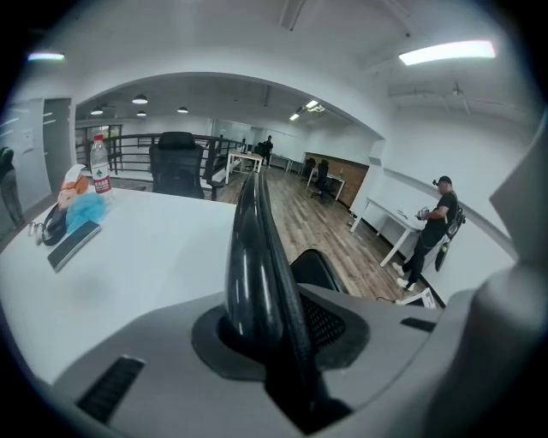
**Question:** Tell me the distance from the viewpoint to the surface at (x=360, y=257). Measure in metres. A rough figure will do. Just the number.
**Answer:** 1.7

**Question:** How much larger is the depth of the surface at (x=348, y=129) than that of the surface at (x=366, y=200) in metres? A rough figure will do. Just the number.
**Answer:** 1.6

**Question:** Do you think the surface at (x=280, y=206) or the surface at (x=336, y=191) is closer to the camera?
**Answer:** surface at (x=280, y=206)

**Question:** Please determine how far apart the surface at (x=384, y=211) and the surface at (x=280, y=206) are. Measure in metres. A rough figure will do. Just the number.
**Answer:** 1.9

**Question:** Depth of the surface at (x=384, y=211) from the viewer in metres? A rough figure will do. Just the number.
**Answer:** 1.7

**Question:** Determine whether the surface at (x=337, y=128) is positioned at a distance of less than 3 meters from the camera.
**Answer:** nope

